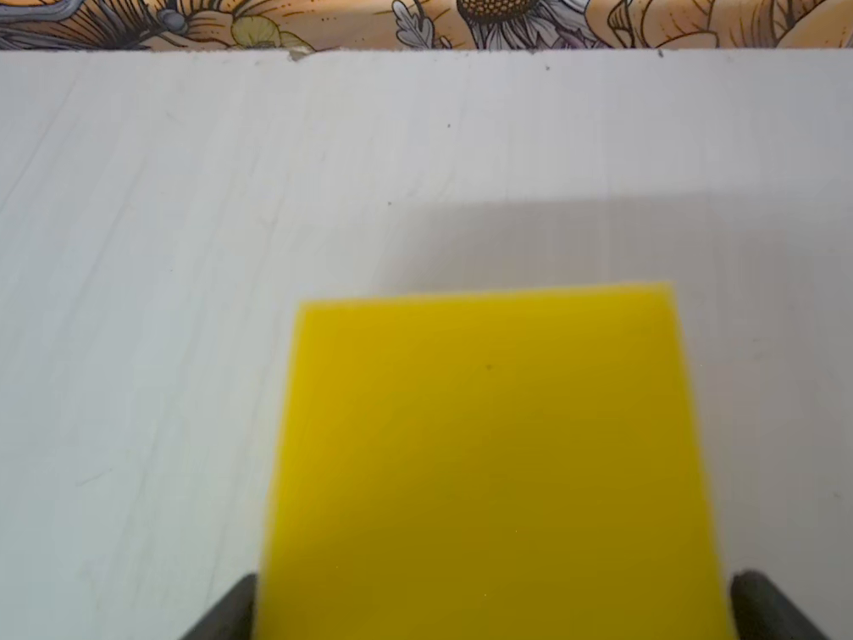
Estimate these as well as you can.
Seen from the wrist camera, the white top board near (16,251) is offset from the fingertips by 12.7 cm to the left.
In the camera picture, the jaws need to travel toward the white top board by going up.
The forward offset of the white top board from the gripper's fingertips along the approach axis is 7.8 cm.
